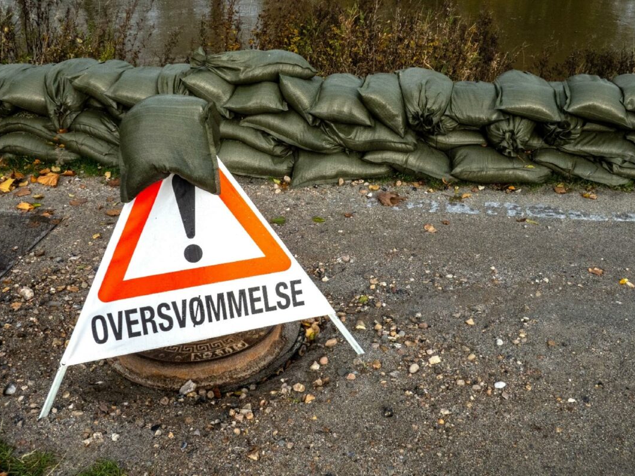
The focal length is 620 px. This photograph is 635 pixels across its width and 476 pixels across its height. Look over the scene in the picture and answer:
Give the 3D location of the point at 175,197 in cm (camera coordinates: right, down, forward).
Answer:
(-63, -18, 271)

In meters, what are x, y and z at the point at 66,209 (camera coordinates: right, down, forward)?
(-2.02, -0.23, 4.91)

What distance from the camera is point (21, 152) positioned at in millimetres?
5464

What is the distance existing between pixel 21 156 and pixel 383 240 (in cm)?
344

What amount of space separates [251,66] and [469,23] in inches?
200

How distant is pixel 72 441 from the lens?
282cm

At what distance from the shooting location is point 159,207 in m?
2.70

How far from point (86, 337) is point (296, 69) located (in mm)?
3019

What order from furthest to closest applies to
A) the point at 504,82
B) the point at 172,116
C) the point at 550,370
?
the point at 504,82, the point at 550,370, the point at 172,116

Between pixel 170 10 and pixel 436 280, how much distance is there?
9540mm

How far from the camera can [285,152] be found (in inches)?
209

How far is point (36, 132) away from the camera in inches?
211

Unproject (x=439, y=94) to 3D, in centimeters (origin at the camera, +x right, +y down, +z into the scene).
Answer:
(96, -113, 490)

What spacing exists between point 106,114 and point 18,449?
3.28 m

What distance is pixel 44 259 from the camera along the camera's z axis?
4.25 meters

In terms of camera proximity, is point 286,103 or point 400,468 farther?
point 286,103

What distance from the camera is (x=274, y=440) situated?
285 cm

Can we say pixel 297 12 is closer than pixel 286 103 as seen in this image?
No

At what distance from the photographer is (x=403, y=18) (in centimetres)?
756

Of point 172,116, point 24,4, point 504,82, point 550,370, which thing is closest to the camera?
point 172,116

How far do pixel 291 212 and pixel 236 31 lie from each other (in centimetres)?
364

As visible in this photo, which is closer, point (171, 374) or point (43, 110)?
point (171, 374)

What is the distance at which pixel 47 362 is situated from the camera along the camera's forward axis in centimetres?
331
